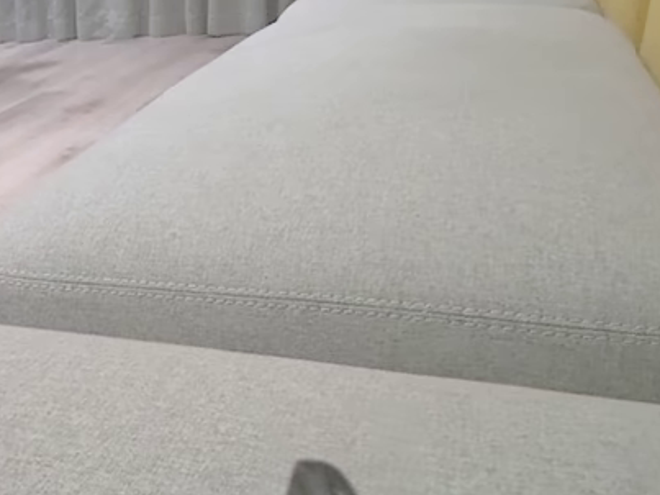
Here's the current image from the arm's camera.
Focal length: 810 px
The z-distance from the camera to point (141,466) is 26.3 cm.
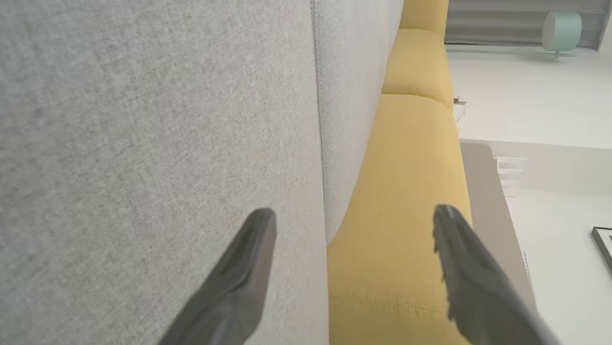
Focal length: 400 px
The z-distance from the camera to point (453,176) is 115.8 cm.
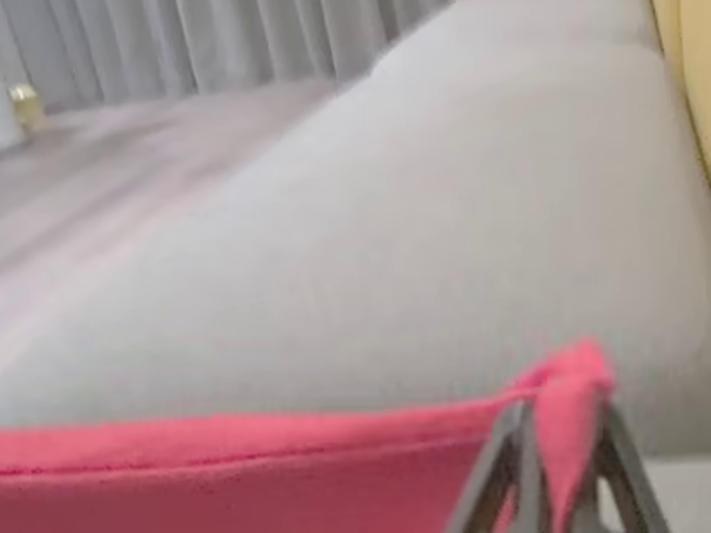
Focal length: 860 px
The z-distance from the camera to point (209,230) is 84.9 cm.
